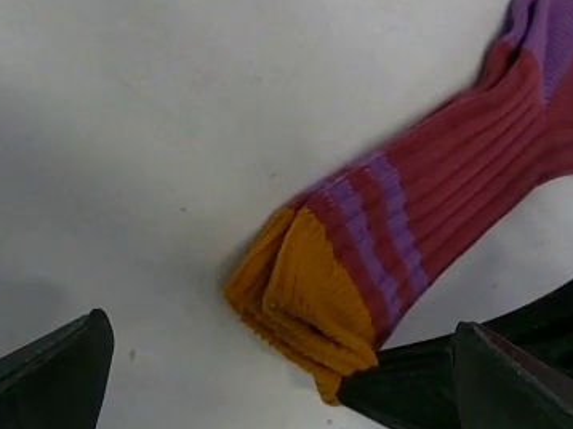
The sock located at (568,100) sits 0.21 m from the gripper's fingertips.
